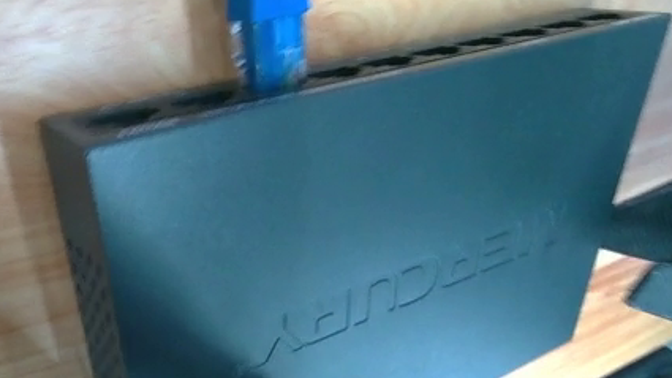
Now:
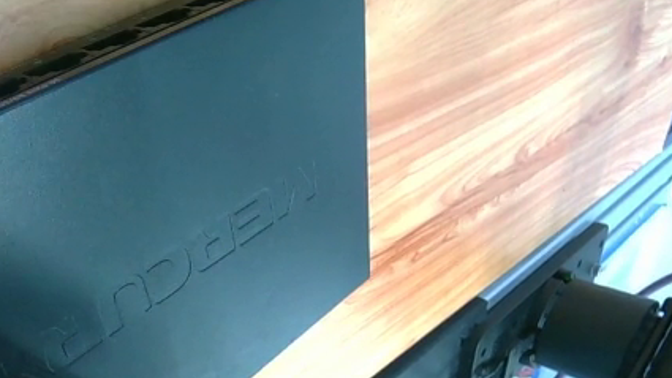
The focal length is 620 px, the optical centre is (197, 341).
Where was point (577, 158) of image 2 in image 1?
out of view
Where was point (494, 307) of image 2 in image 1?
out of view
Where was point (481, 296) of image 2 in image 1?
[669, 346]
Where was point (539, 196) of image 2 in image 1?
out of view
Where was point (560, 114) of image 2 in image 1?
out of view
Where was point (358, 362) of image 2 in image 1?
out of view
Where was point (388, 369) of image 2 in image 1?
out of view
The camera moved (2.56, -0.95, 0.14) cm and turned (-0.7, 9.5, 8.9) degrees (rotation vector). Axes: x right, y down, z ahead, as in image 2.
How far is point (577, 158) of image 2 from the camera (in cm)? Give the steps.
Same point in image 1: out of view, so can't triangulate
Estimated depth ≈ 39.0 cm
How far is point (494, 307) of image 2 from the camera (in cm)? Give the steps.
Same point in image 1: out of view, so can't triangulate
Estimated depth ≈ 37.2 cm
